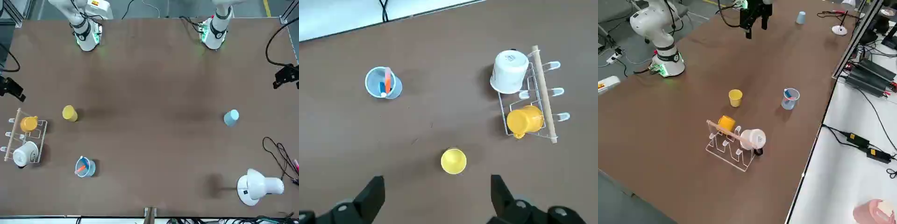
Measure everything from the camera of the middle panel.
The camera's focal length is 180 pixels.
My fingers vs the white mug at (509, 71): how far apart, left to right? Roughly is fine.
16 cm right
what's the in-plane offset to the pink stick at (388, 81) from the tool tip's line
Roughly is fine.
17 cm left and 10 cm up
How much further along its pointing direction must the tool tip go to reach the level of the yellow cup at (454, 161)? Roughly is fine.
approximately 41 cm
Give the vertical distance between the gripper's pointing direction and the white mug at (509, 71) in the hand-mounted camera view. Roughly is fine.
12 cm up
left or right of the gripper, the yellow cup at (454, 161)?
right
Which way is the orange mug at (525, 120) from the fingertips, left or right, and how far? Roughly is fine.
20 cm right
